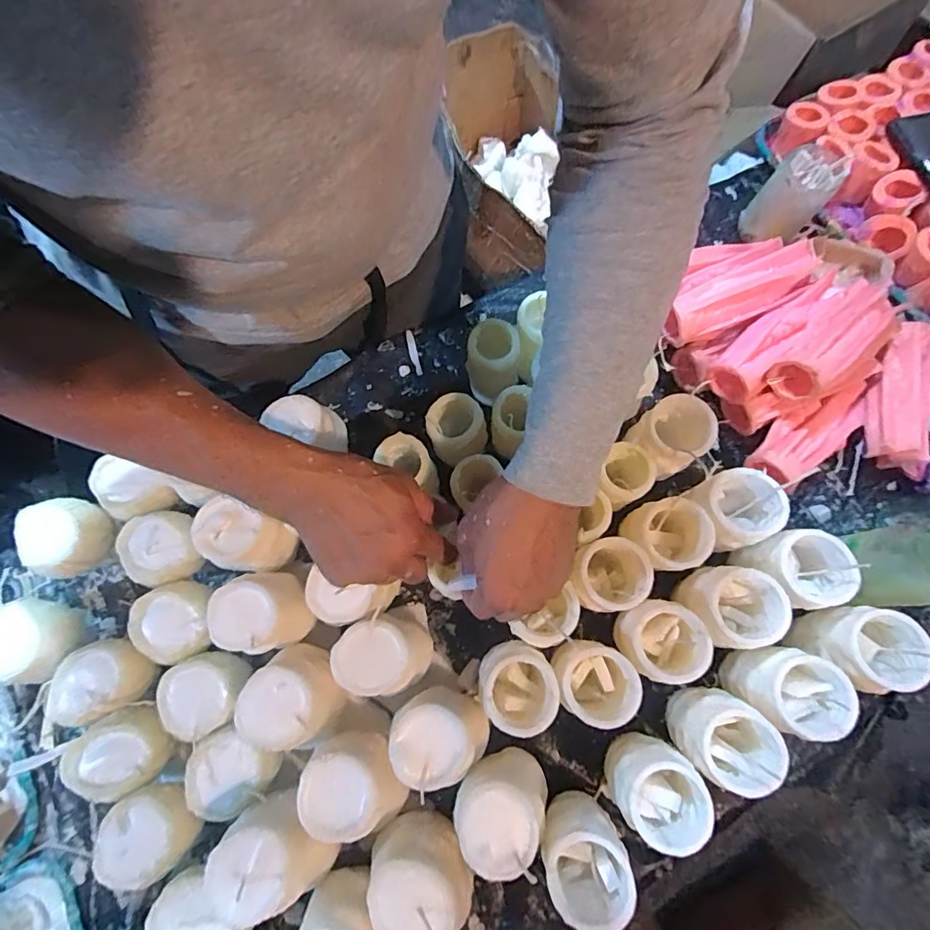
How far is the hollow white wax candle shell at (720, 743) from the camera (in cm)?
40.7
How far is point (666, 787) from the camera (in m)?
0.374
